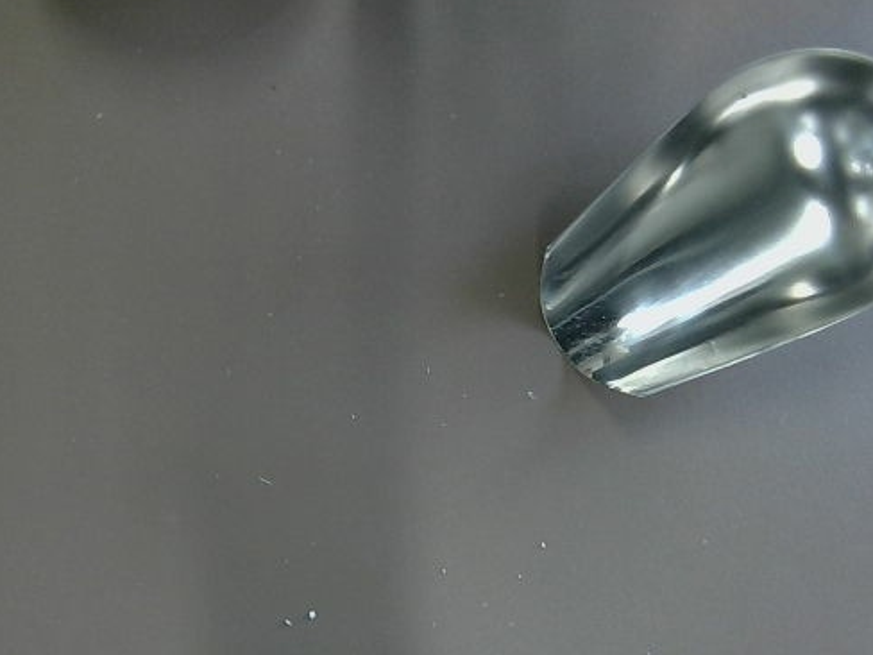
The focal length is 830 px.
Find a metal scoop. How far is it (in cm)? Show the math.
Location: (748, 219)
Edges: (700, 104), (832, 325)
Span in the image = sqrt((832 - 700)^2 + (325 - 104)^2) = 257 px
Actual span ≈ 9.5 cm
Depth = focal length * actual span / span in the image = 830 * 9.5 / 257 = 30.7 cm
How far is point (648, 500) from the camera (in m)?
0.341
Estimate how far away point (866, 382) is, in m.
0.333
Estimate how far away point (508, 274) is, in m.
0.345
